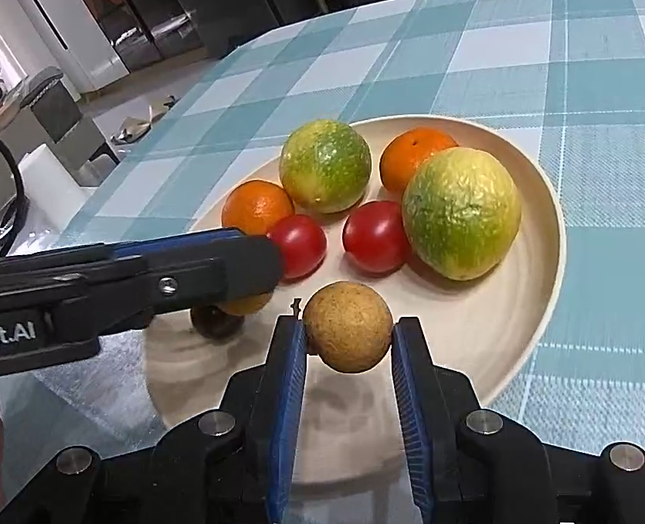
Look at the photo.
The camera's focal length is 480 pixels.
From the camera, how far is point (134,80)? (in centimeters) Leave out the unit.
344.4
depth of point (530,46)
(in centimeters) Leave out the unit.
34.1
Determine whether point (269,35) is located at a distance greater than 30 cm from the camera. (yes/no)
Yes.
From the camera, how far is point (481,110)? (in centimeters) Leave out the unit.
31.1
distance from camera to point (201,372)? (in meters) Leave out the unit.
0.243
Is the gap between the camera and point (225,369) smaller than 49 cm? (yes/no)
Yes.
